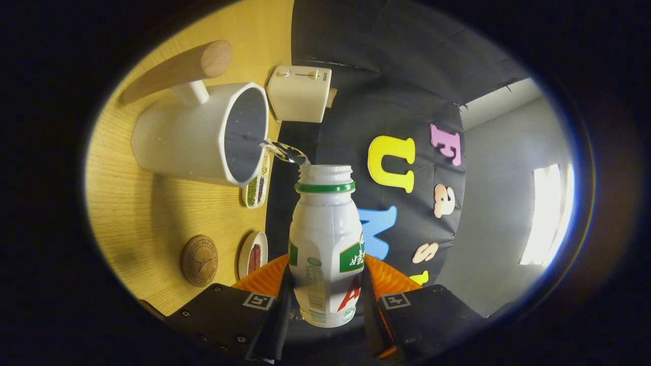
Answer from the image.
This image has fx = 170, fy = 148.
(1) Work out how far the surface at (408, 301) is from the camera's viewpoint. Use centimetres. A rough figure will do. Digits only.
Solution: 6
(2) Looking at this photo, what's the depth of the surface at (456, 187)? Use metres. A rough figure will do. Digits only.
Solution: 1.00
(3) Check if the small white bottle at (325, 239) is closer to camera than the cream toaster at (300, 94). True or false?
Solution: True
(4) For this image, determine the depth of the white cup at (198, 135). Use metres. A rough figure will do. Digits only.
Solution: 0.07
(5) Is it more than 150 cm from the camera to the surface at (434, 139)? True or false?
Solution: False
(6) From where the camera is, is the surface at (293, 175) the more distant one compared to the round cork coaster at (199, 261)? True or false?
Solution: True
